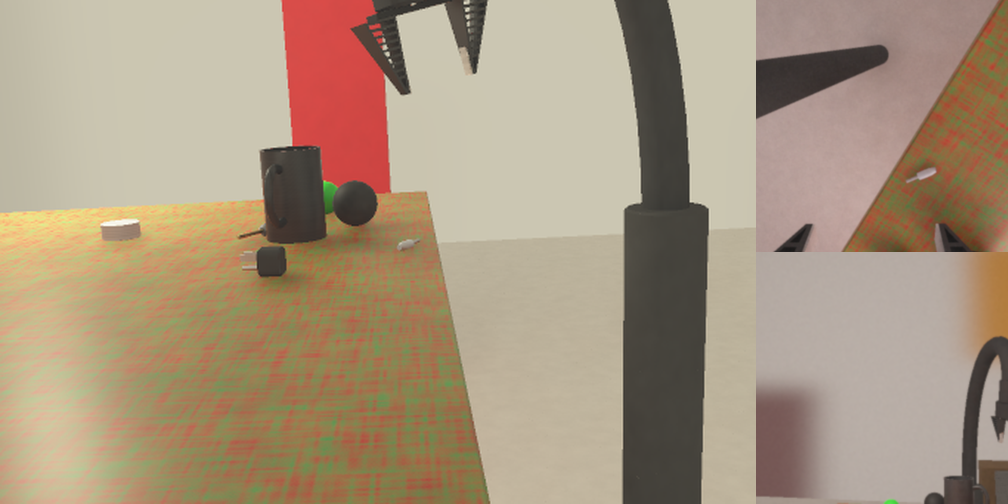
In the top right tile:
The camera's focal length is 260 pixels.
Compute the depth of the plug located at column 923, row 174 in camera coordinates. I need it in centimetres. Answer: roughly 31.0 centimetres
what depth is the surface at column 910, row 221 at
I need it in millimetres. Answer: roughly 347 millimetres
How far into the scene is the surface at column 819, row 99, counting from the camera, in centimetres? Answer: roughly 134.2 centimetres
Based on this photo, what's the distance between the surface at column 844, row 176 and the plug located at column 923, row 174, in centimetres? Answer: roughly 120.5 centimetres
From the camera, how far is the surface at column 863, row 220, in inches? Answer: roughly 14.5 inches
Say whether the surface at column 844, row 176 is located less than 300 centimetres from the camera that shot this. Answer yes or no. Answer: yes
